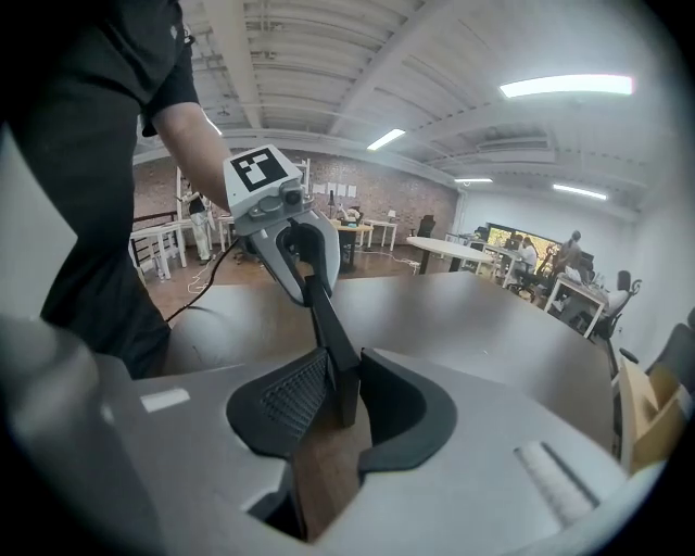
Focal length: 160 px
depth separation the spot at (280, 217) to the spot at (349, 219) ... 225.4 cm.
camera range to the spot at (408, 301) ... 43.3 cm.
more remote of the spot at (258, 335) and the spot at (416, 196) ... The spot at (416, 196).
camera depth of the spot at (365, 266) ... 317.0 cm.
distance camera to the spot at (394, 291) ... 47.6 cm.
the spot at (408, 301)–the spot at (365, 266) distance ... 275.4 cm.
